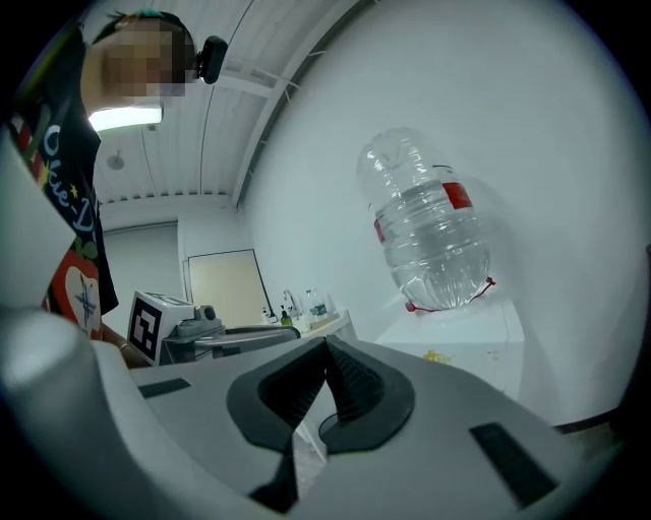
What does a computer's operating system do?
It manages the computer's hardware and lets other programs run on it.

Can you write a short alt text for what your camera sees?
A fisheye view over a gripper's dark fingers shows a large clear water jug by a white wall, with a person standing on the left.

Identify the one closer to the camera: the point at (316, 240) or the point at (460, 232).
point at (460, 232)

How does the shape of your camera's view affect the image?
The wide fisheye view bends straight lines and leaves the corners dark.

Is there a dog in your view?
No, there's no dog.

